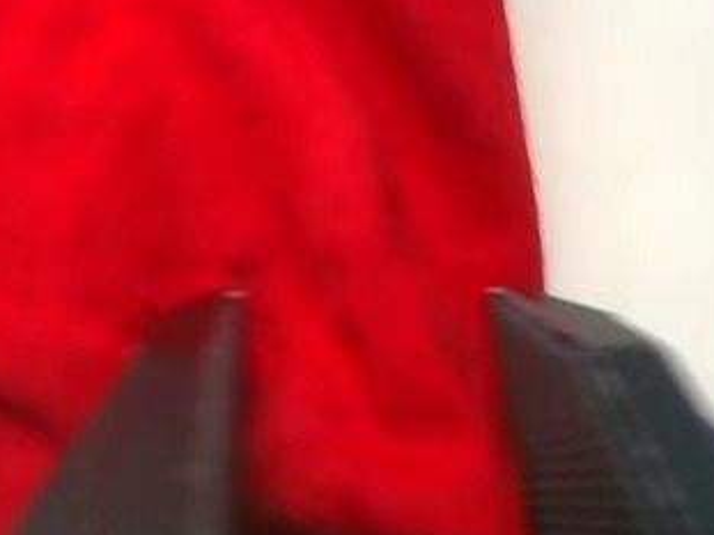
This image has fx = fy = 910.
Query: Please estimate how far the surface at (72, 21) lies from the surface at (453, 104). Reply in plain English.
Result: The direct distance between the surface at (72, 21) and the surface at (453, 104) works out to 47mm.
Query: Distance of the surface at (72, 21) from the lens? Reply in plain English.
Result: The depth of the surface at (72, 21) is 106mm.
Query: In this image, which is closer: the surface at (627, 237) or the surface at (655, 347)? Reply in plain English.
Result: Of the surface at (627, 237) and the surface at (655, 347), nearest the camera position is the surface at (655, 347).
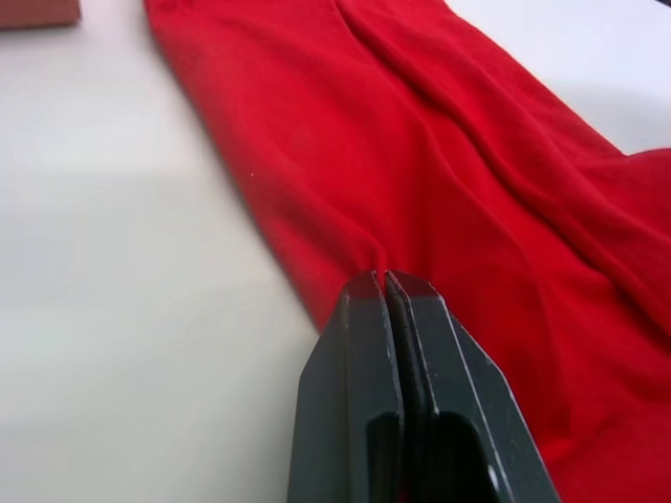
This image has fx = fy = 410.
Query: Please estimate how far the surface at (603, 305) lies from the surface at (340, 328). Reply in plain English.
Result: The direct distance between the surface at (603, 305) and the surface at (340, 328) works out to 87mm.
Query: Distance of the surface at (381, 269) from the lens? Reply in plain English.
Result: The depth of the surface at (381, 269) is 97mm.
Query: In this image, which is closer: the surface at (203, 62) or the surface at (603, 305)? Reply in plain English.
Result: Of the surface at (203, 62) and the surface at (603, 305), nearest the camera position is the surface at (603, 305).
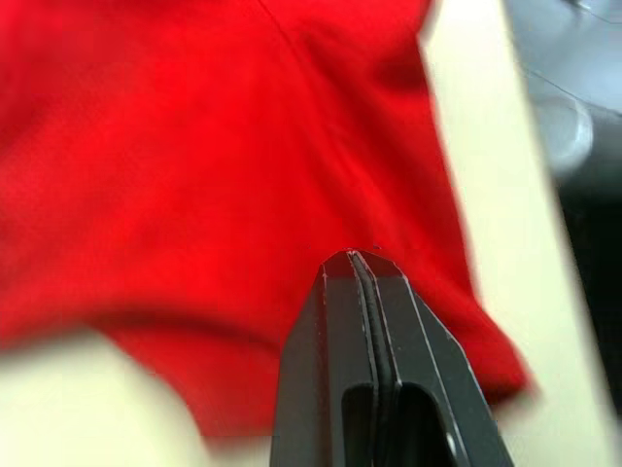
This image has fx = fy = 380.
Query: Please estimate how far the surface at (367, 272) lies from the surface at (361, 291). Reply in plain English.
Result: The direct distance between the surface at (367, 272) and the surface at (361, 291) works out to 6mm.
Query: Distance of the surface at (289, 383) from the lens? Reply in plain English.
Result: The depth of the surface at (289, 383) is 60mm.
